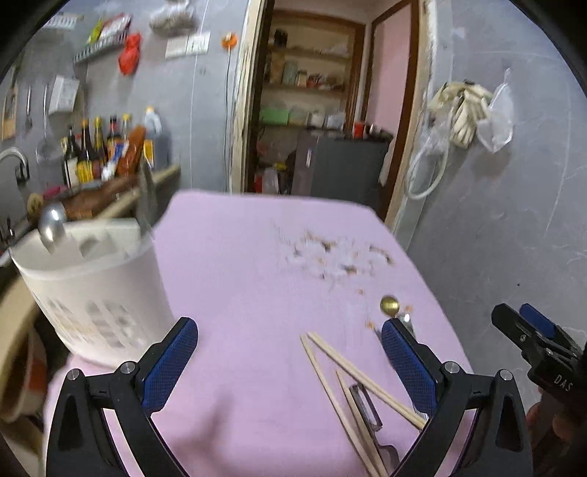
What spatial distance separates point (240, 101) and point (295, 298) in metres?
0.74

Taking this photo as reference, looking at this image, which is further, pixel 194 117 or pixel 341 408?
pixel 194 117

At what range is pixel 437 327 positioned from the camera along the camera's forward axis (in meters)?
0.25

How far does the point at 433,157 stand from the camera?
28.33 inches

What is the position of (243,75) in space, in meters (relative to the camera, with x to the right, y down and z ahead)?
(-0.165, -0.637, 0.600)

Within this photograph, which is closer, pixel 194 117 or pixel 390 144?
pixel 194 117

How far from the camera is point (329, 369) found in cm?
19.8

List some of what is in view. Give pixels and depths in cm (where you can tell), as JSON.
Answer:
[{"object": "white utensil holder", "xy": [92, 294]}, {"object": "metal peeler", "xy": [367, 407], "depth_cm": 16.2}, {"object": "ladle", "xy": [51, 224]}]

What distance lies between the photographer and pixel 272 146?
1.88 meters

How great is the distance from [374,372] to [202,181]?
0.86 meters

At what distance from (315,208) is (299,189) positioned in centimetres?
100.5

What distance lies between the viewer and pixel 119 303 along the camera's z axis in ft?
0.40

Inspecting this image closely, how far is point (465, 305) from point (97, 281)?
0.92 meters

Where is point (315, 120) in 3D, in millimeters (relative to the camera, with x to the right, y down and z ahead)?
(224, -1187, 1730)

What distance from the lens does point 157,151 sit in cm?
64.6

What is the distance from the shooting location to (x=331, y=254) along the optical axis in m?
0.38

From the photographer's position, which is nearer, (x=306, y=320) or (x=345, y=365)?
(x=345, y=365)

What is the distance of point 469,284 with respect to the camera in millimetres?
604
